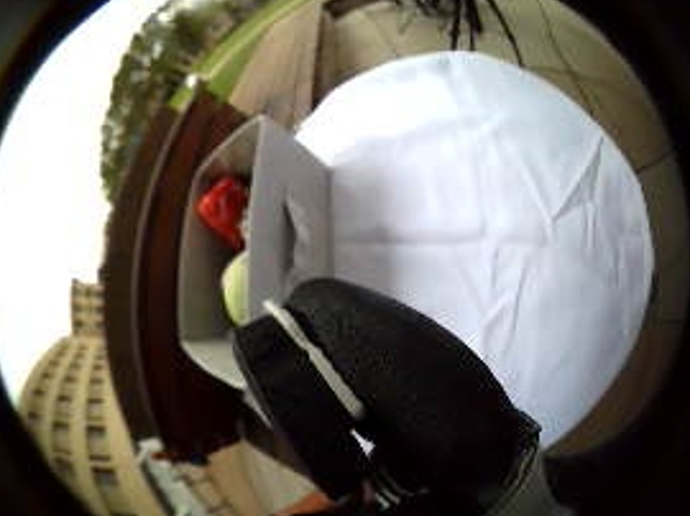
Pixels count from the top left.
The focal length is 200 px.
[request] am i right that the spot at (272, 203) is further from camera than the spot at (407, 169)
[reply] no
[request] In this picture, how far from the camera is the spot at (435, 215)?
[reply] approximately 23.7 cm
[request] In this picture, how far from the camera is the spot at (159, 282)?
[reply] approximately 68.6 cm
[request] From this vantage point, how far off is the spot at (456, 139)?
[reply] approximately 22.7 cm
